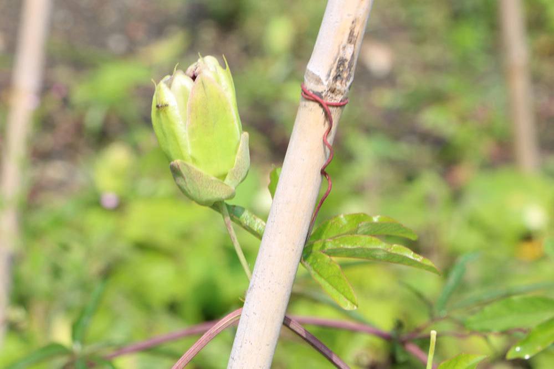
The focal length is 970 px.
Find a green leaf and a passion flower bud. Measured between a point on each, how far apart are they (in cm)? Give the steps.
Green leaf: at (374, 251), depth ≈ 27.1 cm
Passion flower bud: at (201, 130), depth ≈ 26.8 cm
Difference in the image plane ≈ 5.8 cm
Depth difference = 27.1 − 26.8 = 0.3 cm
Total distance = √(difference in the image plane² + depth difference²) = √(5.8² + 0.3²) = 5.8 cm
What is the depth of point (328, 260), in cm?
27.2
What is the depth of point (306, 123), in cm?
26.7
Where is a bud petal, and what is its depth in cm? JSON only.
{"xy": [212, 128], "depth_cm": 26.8}
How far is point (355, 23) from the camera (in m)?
0.260
